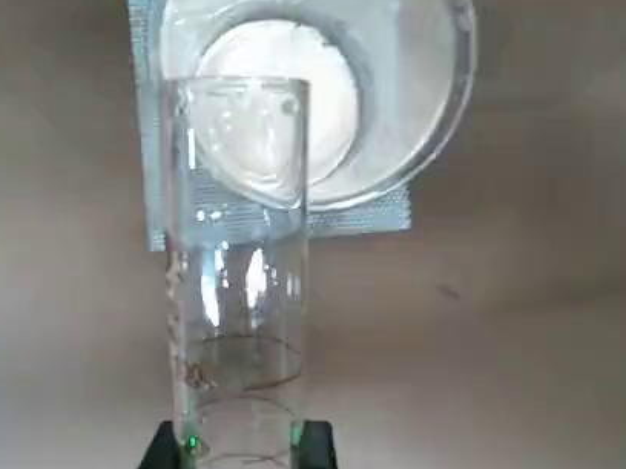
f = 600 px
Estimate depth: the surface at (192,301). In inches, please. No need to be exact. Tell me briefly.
From the lens, the surface at (192,301) is about 5 inches away.

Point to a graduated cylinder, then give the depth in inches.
(238,327), 5 inches

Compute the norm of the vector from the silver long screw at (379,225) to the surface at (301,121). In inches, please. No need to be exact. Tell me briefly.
I can't see the silver long screw here.

